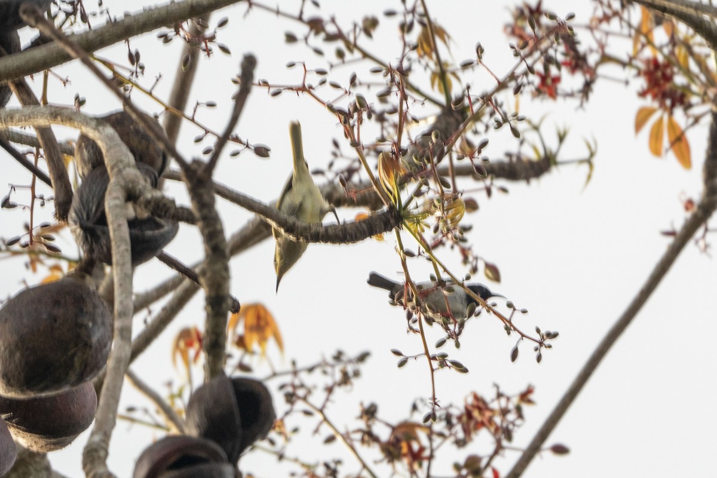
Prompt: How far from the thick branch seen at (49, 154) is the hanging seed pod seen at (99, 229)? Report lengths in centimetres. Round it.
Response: 11

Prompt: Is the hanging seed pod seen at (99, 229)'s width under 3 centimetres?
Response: no

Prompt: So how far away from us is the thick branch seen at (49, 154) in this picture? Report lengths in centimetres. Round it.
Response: 93

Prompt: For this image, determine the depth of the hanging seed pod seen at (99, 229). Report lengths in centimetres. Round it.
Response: 85

